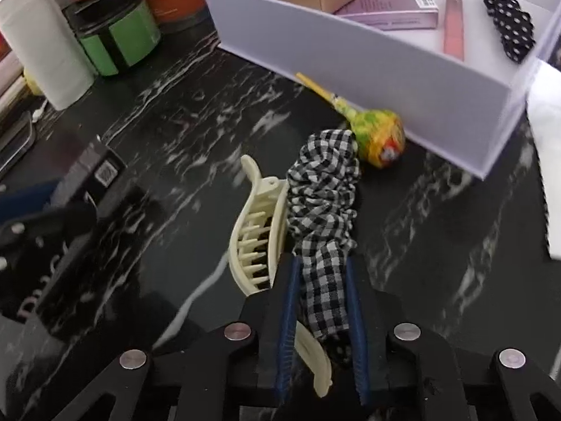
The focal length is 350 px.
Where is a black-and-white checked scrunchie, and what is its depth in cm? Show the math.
Position in the image: (324, 206)
Edges: (293, 235), (350, 235)
Span in pixels = 350 - 293 = 57 px
Real span ≈ 2.3 cm
Depth = focal length · real span / span in pixels = 350 · 2.3 / 57 = 14.1 cm
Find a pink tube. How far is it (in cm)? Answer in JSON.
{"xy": [453, 26], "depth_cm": 21.3}
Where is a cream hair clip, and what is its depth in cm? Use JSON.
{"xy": [257, 234], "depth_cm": 14.9}
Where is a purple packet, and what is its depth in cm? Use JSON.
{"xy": [391, 9], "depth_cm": 22.6}
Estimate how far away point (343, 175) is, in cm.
14.5
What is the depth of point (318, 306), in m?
0.118
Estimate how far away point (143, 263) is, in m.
0.157
